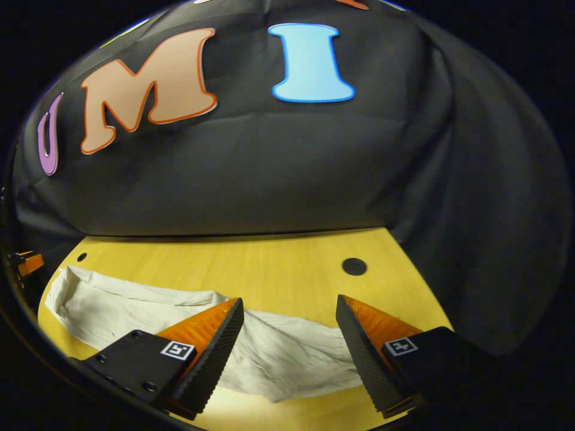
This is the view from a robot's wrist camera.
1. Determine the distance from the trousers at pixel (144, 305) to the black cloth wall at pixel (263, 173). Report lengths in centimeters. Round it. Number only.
40
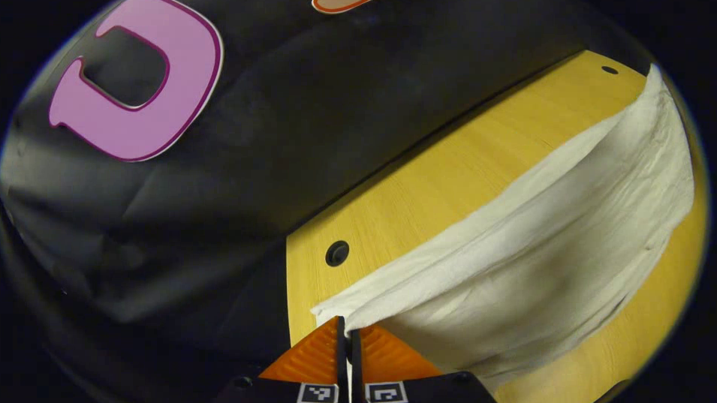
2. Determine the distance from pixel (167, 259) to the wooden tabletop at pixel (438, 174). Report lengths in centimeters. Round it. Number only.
57
